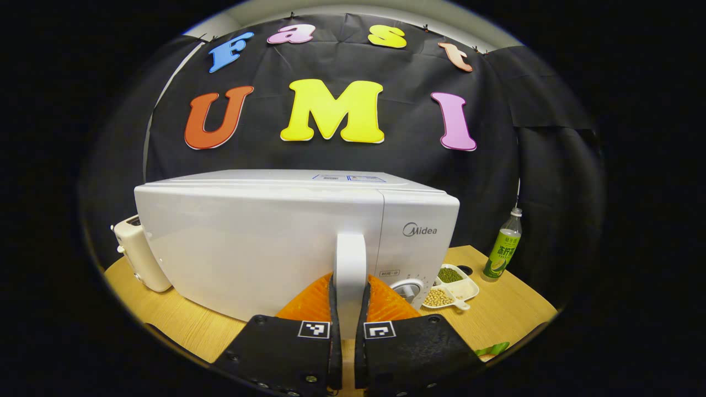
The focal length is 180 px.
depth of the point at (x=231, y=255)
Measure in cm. 12.2 centimeters
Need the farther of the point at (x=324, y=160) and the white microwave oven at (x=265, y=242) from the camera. the point at (x=324, y=160)
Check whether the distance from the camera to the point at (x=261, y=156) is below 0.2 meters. no
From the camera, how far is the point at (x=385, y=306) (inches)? 3.3 inches
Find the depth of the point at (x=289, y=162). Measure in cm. 51.3 centimeters
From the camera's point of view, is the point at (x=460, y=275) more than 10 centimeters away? yes
